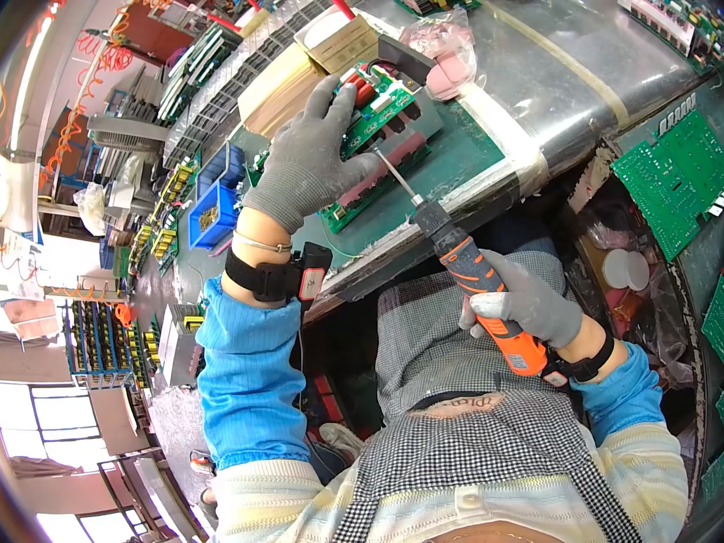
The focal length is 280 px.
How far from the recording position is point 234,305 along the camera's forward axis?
225 millimetres

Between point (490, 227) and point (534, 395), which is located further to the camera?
point (490, 227)

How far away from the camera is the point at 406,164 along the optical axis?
341 millimetres

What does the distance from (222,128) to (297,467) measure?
2.659 feet

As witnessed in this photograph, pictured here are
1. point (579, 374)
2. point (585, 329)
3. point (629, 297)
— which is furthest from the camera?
point (629, 297)

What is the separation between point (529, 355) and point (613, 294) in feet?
1.617

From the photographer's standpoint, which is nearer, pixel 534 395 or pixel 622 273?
pixel 534 395

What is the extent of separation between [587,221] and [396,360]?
56.6 centimetres

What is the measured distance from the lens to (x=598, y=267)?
512mm

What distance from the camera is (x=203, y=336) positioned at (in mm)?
235

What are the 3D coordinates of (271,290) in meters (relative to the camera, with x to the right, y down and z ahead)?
(-0.084, 0.018, 0.248)

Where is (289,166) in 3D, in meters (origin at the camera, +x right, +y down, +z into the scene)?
(-0.065, -0.093, 0.230)

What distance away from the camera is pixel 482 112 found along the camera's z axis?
292 millimetres

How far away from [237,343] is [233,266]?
2.77 inches

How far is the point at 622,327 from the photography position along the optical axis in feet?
1.503

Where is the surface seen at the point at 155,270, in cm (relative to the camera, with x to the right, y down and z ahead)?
(-74.2, -0.1, 79.2)

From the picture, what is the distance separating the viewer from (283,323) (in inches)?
9.96

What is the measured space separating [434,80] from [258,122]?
1.043 ft

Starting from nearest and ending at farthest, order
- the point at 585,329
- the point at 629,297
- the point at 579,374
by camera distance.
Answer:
1. the point at 585,329
2. the point at 579,374
3. the point at 629,297

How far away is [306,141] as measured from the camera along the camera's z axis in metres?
0.233

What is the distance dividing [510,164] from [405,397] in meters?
0.374

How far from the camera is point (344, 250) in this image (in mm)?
387

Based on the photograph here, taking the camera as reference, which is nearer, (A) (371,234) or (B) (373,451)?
(B) (373,451)
